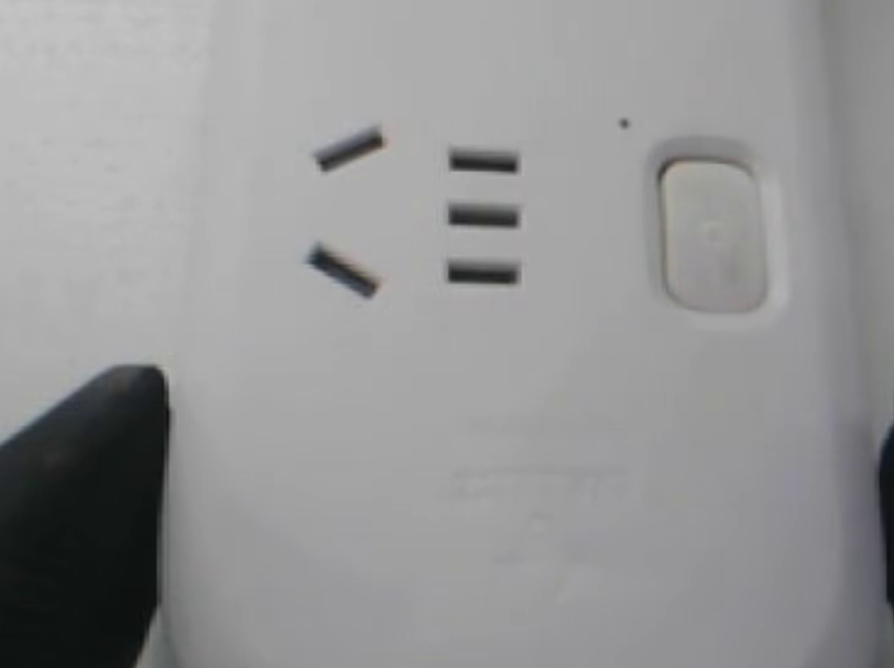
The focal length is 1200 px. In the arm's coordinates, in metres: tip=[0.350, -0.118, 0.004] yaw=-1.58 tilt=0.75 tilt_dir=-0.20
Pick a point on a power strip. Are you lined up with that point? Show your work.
Power strip: pixel (520, 468)
Spot straight below the gripper: (541, 501)
Offset right in the picture ≈ -0.005 m
Offset up in the picture ≈ 0.001 m
Picture right, in the arm's axes = (cos(yaw), sin(yaw)) = (cos(-1.58), sin(-1.58)) = (-0.009, -1.000)
Picture up, in the arm's axes = (-sin(yaw), cos(yaw)) = (1.000, -0.009)
Move = offset right · picture right + offset up · picture up = -0.005 · (-0.009, -1.000) + 0.001 · (1.000, -0.009) = (0.001, 0.005) m
Goal = tip + move = (0.350, -0.118) + (0.001, 0.005) = (0.351, -0.113) m
Length of the move = √(0.001² + 0.005²) = 0.005 m
Lined up (within 0.02 m)? 0.005 < 0.02, so yes
